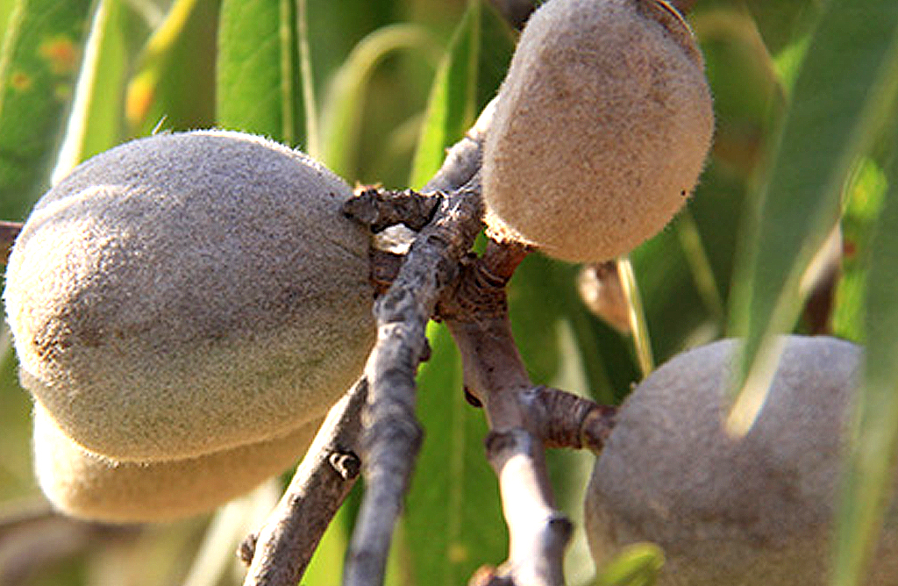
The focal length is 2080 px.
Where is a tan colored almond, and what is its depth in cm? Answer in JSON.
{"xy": [153, 480], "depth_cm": 20.6}
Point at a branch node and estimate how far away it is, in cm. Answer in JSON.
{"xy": [390, 208], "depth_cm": 18.8}
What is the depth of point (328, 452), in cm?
18.5
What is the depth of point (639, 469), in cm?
18.0
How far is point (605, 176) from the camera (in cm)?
17.7
